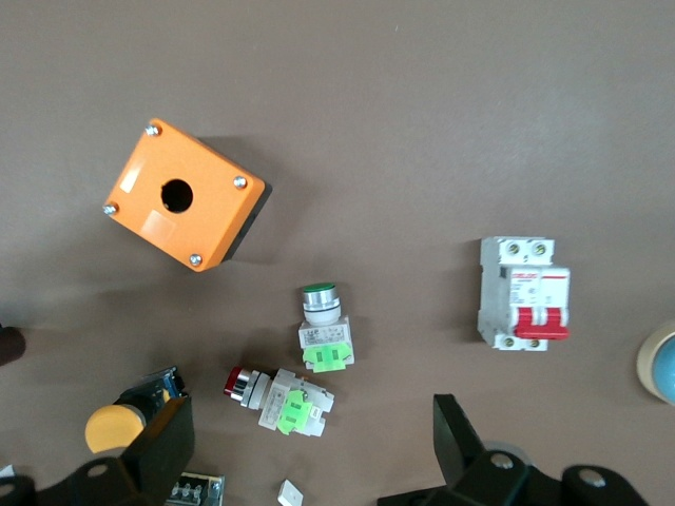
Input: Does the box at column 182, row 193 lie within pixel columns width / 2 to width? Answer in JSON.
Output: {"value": "no"}
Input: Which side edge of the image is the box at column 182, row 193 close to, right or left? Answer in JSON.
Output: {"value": "left"}
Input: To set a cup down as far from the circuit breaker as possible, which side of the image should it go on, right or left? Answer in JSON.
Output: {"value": "left"}
